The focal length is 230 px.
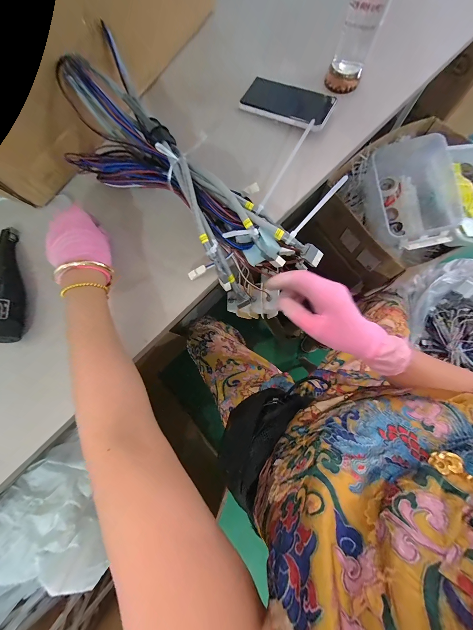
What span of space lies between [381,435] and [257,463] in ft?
0.780

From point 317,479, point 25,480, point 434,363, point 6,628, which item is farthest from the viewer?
point 6,628

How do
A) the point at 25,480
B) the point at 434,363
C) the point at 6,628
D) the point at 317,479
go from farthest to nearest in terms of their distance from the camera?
the point at 6,628 > the point at 25,480 > the point at 434,363 > the point at 317,479

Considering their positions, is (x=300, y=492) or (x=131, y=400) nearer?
(x=300, y=492)

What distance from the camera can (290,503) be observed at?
188 mm

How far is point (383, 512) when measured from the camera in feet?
0.497

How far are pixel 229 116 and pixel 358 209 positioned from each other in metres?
0.548

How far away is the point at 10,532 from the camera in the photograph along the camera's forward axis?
0.409 m

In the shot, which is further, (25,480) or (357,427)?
(25,480)

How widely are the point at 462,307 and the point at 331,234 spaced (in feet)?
2.133

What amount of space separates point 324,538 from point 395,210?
85.2cm

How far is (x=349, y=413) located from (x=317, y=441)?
56mm

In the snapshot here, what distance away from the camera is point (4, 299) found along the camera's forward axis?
322 mm

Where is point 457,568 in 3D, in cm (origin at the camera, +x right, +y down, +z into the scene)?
(11.7, 13.4, 11.9)

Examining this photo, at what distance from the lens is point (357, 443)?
226 millimetres

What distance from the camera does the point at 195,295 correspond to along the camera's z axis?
1.147 ft

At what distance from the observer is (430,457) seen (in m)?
0.173

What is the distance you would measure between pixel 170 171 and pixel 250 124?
0.650 ft

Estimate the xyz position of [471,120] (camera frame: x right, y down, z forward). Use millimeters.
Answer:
(1215, -1009, 1168)

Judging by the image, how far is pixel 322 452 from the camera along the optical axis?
0.213 m

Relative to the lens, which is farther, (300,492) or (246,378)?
(246,378)

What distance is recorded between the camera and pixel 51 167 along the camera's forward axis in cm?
35.9

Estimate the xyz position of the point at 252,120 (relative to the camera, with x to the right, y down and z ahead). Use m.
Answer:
(0.029, -0.352, 0.407)
